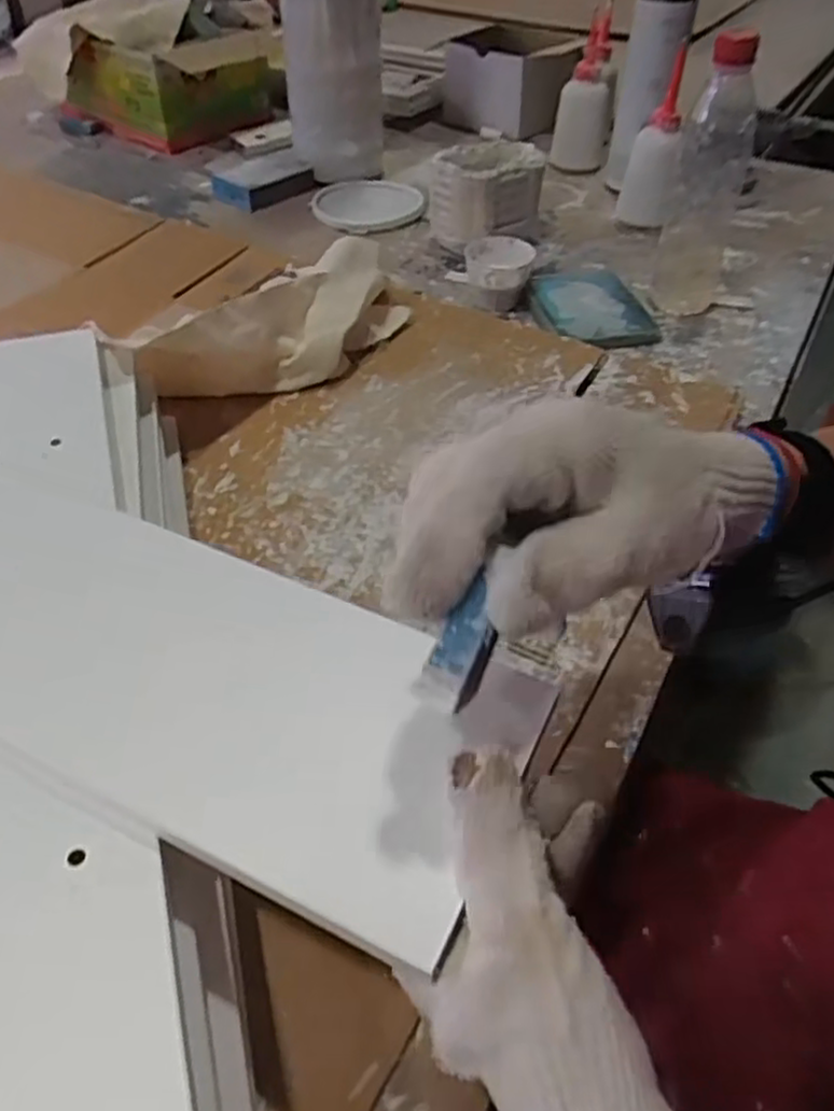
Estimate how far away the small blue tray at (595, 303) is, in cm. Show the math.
Edges: (528, 290), (660, 331)
Real size ≈ 13.2 cm
Size in the image = sqrt((660 - 528)^2 + (331 - 290)^2) = 138 px
Focal length ≈ 790 px
Depth = focal length * real size / size in the image = 790 * 13.2 / 138 = 75.6 cm
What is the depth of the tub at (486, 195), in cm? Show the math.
Edges: (428, 195), (540, 195)
Real size ≈ 11.7 cm
Size in the image = 540 - 428 = 112 px
Depth = focal length * real size / size in the image = 790 * 11.7 / 112 = 82.5 cm
